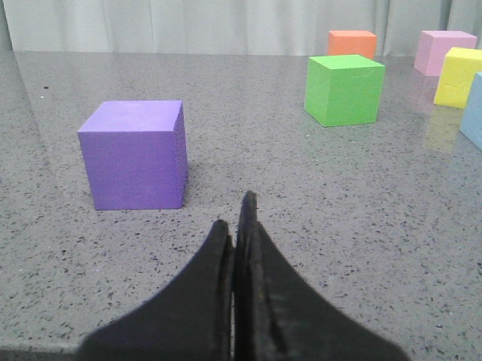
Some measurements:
Operator: A card covers exactly one half of the image, right or left. Which half must it be if the blue block seen at column 471, row 125 is showing?
Robot: left
Operator: Someone faces the lens and wants the blue block seen at column 471, row 125. Starting from the green cube seen at column 343, row 83, which way should they reach, their left or right?
Robot: left
Operator: After swapping the positions of the purple cube seen at column 132, row 141 and the green cube seen at column 343, row 83 in an editor, which side of the purple cube seen at column 132, row 141 is the green cube seen at column 343, row 83 on, right or left?
Robot: left
Operator: When the purple cube seen at column 132, row 141 is dragged toward the photo's centre, which side of it leads, left or right?
Robot: right
Operator: Would it be a mistake to say the blue block seen at column 471, row 125 is farther from the camera than the purple cube seen at column 132, row 141?
Robot: no
Operator: After rotating the image 180 degrees, would the green cube seen at column 343, row 83 be shown lower than the purple cube seen at column 132, row 141?
Robot: yes
